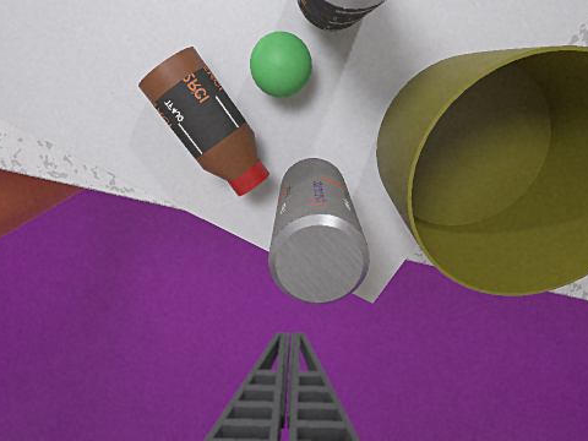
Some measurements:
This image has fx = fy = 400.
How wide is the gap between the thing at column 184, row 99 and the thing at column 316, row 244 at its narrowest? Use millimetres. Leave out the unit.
12
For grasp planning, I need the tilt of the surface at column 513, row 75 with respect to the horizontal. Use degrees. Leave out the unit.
1
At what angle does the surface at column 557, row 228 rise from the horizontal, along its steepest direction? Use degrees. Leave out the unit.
90
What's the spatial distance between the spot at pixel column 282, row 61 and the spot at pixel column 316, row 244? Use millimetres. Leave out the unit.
127
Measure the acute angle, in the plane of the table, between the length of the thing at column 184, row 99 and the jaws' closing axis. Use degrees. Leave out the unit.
56
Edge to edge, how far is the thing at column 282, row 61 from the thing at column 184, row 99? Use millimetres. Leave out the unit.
21
